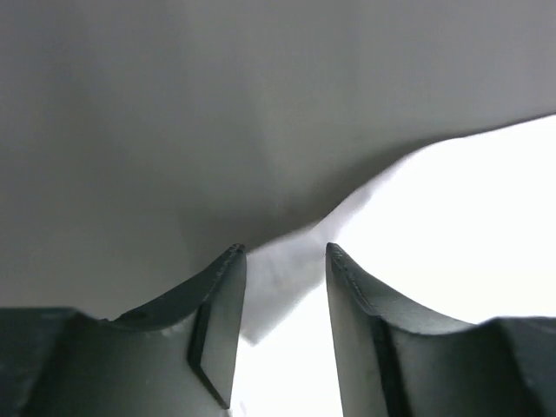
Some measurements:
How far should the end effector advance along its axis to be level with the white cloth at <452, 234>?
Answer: 0.043 meters
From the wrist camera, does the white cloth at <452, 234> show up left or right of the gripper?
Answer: Right
